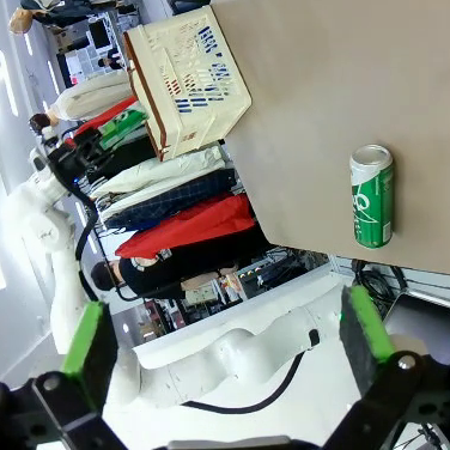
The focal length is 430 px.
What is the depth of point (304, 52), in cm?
60.7
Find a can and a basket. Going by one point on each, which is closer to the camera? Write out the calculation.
Can: at (371, 162), depth ≈ 51.6 cm
Basket: at (187, 84), depth ≈ 88.0 cm
Compare the depths: 51.6 < 88.0
Answer: can
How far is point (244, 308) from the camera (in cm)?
225.4
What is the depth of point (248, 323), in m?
2.117
